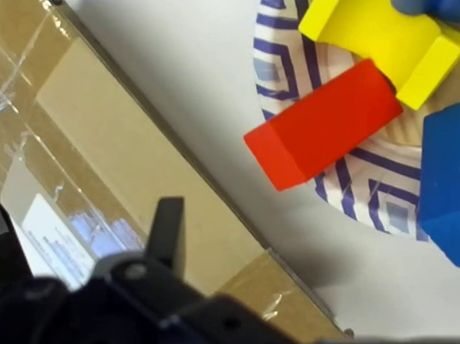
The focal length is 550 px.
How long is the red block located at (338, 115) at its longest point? Looks like 6.4 cm.
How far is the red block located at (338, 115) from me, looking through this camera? About 22.5 cm.
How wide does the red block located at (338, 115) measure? 2.8 cm wide.
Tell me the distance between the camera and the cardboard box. 28.9 cm.
